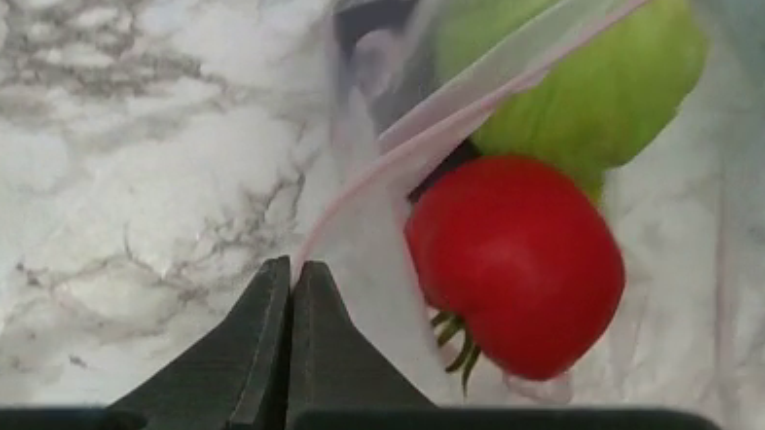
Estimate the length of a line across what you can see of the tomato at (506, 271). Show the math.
True span: about 6.6 cm
Edges: (429, 303), (608, 230)
Span in the image = sqrt((608 - 429)^2 + (303 - 230)^2) = 193 px
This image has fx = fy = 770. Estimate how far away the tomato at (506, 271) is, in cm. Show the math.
Distance from the camera = focal length * true span / span in the image = 770 * 6.6 / 193 = 26.3 cm
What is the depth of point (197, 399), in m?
0.080
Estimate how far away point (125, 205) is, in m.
0.385
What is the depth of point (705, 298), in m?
0.401
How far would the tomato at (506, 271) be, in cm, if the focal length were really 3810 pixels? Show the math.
Distance from the camera = focal length * true span / span in the image = 3810 * 6.6 / 193 = 130.3 cm
